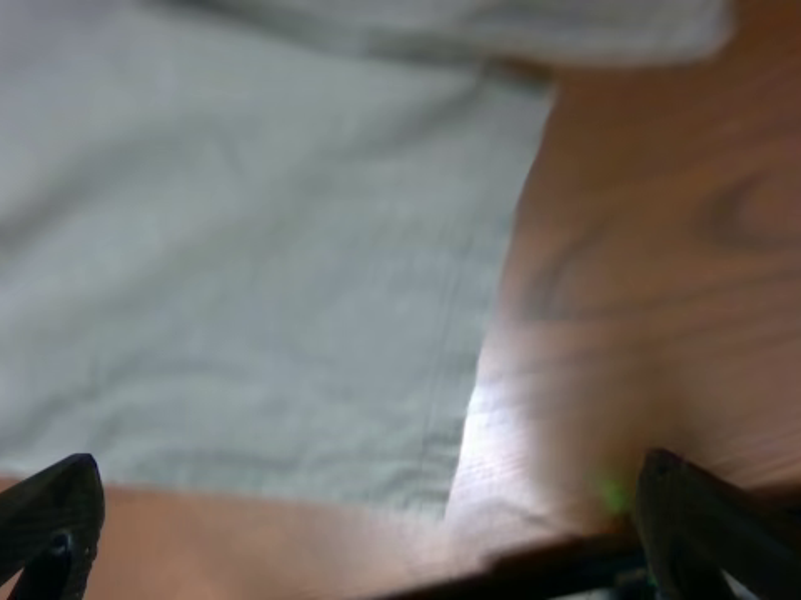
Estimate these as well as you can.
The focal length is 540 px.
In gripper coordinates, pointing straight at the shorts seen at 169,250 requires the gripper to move down.
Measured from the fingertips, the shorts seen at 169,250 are 22.1 cm away.
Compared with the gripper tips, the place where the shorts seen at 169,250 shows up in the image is higher.
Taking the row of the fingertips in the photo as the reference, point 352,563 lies below it.
